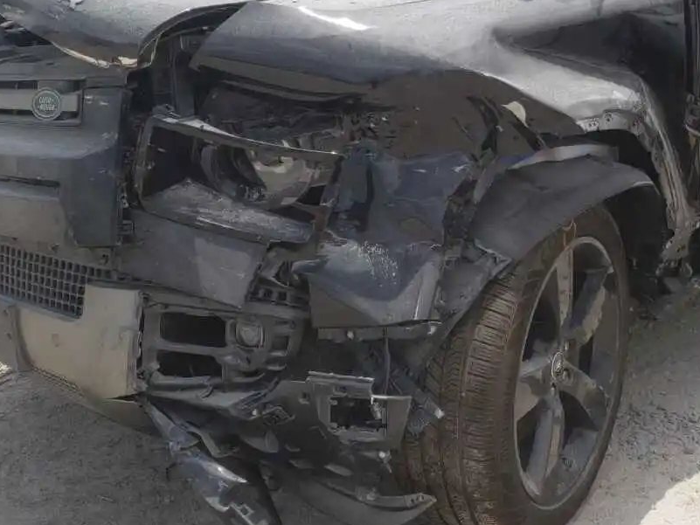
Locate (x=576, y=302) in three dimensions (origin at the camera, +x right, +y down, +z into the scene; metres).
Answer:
(0.58, 0.10, 2.87)

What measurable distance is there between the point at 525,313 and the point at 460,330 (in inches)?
6.9

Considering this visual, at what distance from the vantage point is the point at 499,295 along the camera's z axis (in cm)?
248

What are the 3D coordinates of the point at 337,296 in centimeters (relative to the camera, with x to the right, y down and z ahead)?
(-2, 7, 227)

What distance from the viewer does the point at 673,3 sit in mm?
2882

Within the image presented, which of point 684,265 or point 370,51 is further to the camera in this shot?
point 684,265

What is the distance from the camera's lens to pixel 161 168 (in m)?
2.47

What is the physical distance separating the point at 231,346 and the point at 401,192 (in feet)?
1.63

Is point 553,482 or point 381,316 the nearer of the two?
point 381,316

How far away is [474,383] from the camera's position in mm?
2474

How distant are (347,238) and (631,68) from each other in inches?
38.0

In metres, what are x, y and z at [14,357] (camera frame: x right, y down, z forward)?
(-0.80, 0.22, 2.77)

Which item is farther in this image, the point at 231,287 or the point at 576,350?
the point at 576,350

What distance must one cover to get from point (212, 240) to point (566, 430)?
1152mm

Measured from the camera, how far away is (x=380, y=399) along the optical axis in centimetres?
233

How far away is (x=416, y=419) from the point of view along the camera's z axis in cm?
243

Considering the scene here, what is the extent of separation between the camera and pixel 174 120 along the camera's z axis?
2398 mm

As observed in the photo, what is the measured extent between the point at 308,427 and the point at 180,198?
562 mm

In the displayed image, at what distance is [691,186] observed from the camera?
119 inches

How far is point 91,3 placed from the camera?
96.2 inches

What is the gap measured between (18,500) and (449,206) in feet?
5.25
